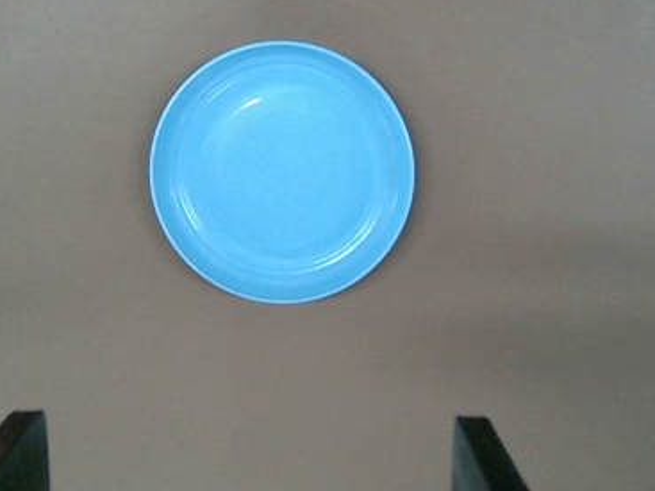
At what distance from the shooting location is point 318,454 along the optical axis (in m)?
0.59

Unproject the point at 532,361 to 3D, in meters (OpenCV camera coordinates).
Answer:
(0.164, 0.092, 0.570)

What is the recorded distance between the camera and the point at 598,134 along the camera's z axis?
0.53 meters

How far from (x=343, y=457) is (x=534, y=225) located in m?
0.25

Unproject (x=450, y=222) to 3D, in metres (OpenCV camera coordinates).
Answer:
(0.096, -0.019, 0.545)

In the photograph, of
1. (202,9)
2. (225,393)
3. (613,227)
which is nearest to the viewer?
(202,9)

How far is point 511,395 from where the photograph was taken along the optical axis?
22.73 inches

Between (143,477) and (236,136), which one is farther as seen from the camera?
(143,477)

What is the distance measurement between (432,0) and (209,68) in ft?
0.57

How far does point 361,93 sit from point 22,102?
0.27m

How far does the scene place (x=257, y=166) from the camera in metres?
0.53

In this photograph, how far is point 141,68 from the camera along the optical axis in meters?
0.52

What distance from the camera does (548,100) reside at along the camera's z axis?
1.716 feet

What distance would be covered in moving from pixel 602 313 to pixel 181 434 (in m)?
0.36

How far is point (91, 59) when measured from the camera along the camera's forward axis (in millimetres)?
520

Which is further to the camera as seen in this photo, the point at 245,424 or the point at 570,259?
the point at 245,424

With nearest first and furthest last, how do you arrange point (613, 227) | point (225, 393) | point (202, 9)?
point (202, 9), point (613, 227), point (225, 393)

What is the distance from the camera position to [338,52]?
1.695ft

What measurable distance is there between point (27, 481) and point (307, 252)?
0.41 m

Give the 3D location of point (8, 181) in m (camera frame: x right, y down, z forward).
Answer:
(-0.257, -0.052, 0.542)

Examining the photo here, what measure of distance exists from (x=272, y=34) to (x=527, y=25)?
7.58 inches

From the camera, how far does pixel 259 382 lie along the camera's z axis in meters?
0.58
